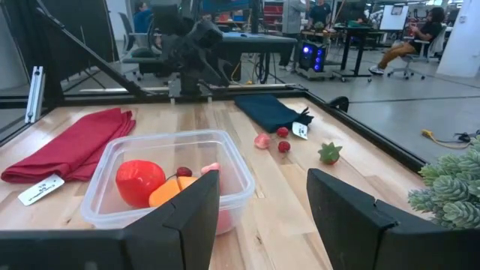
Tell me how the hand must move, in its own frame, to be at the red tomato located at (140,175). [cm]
It's 13.4 cm to the left, 9.3 cm down and 16.5 cm forward in the gripper's frame.
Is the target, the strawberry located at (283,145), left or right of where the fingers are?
Looks like right.
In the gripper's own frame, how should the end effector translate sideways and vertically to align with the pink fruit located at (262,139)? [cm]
Aligning the claw with the pink fruit located at (262,139) in the tool frame takes 3.1 cm to the right and 11.6 cm down.
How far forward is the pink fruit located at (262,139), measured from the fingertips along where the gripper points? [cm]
34.2 cm more.
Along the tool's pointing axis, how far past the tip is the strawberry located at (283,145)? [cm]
33.0 cm in the pointing direction.
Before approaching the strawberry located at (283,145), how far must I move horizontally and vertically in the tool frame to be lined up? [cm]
In gripper coordinates, pointing the fingers straight at the strawberry located at (283,145) calls for a shift of 7.0 cm to the right and 12.3 cm down.
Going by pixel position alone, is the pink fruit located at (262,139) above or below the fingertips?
In the image, the pink fruit located at (262,139) is above the fingertips.
